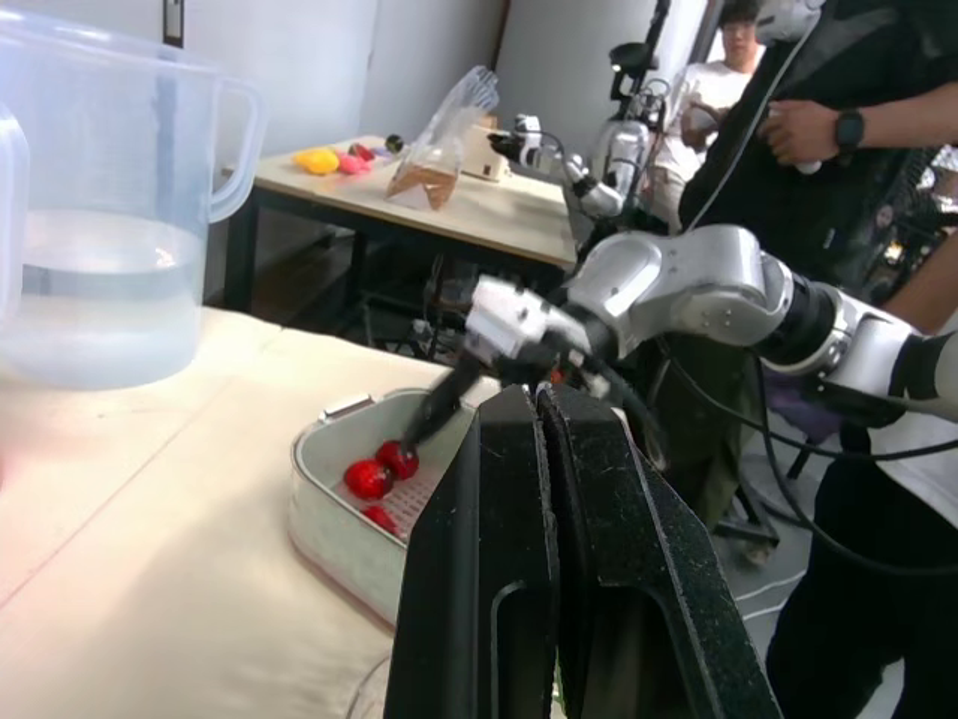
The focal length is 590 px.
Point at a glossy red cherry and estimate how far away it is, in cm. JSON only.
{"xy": [404, 463], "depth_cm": 41.3}
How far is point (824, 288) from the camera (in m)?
0.358
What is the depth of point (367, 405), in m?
0.404
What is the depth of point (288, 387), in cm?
55.0
